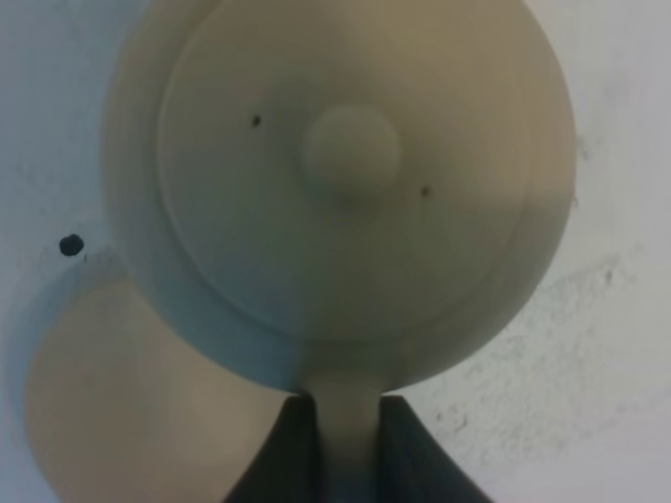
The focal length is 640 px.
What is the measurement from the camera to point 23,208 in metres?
0.203

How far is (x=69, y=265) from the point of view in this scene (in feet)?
0.683

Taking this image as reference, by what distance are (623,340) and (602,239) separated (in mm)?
37

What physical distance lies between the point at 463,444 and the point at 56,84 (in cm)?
18.0

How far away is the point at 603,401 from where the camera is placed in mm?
224

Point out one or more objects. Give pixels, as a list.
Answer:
- brown teapot (347,209)

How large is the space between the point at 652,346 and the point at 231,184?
0.161 m

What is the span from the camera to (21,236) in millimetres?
206

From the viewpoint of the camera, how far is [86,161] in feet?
0.649

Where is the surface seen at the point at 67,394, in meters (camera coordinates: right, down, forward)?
(-0.087, 0.048, 0.211)

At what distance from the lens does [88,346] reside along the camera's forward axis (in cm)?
20.7

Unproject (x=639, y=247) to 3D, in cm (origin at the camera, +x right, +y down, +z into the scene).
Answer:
(9.8, 0.0, 20.7)

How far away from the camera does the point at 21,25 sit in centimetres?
18.6

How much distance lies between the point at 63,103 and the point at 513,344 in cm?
16.3

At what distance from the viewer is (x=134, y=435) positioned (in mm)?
214
